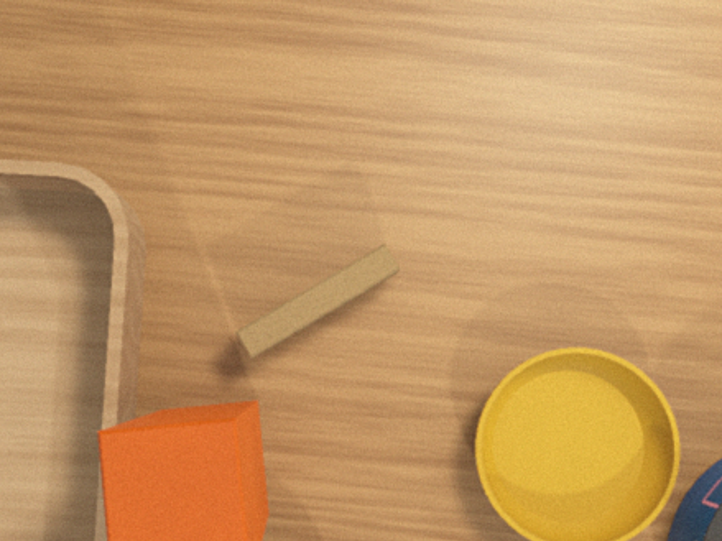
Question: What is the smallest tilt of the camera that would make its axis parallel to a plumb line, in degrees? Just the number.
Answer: 6

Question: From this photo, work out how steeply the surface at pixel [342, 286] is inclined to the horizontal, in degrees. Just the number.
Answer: 0

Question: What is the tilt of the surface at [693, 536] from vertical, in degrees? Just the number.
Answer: 0

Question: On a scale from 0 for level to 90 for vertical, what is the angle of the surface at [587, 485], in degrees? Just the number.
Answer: 0

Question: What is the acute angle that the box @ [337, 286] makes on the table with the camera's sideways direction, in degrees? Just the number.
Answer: 31

